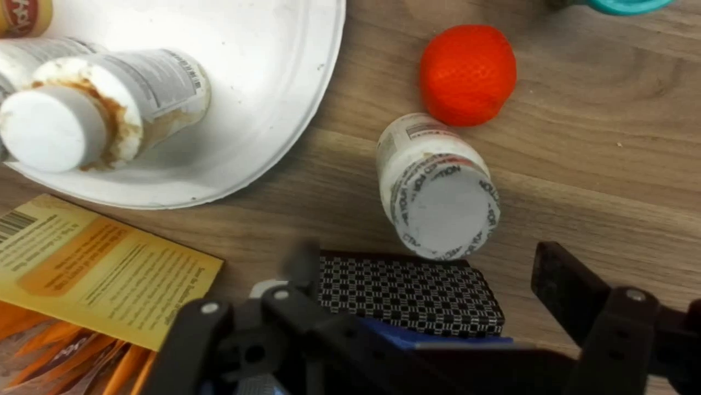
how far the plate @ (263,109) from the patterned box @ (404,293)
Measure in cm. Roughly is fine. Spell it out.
Twelve centimetres.

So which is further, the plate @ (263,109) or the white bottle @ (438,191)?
The plate.

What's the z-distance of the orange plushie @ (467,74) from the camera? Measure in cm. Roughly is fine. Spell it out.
Seventeen centimetres.

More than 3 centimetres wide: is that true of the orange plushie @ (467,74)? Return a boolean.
True

